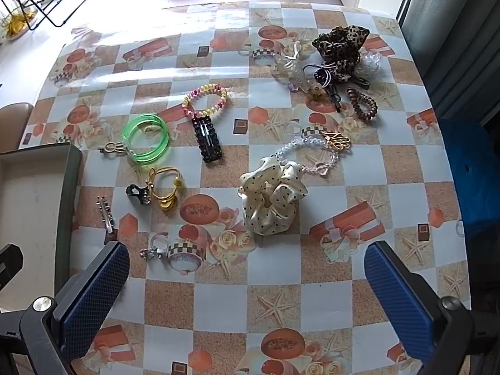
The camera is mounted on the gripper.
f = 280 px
Q: right or left: to end up in the horizontal centre of the frame, which way does the gold clip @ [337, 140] move?
A: Left
Q: Considering the gripper fingers open to 190 mm, is the scrunchie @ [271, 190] too wide to fit between them? Yes or no?
A: No
Q: To move the gold clip @ [337, 140] onto the spot where the scrunchie @ [271, 190] is, which way and how far in camera left/right, up/down and forward/back? Report lengths in millimeters.
A: Left: 103 mm, down: 66 mm, back: 57 mm
